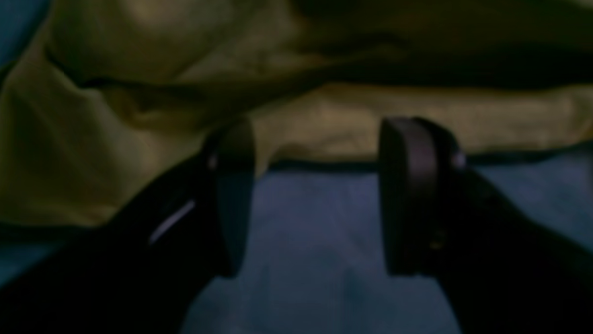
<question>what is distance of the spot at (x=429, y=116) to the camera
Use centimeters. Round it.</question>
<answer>around 18cm</answer>
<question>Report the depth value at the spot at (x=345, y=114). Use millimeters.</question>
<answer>around 191mm</answer>
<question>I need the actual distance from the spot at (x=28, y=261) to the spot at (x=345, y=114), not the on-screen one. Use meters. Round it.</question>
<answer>around 0.19m</answer>
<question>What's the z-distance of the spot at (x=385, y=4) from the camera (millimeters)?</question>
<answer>around 167mm</answer>
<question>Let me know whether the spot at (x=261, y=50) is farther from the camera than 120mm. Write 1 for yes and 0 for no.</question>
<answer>1</answer>
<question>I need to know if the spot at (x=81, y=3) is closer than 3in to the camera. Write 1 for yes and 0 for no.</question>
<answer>0</answer>
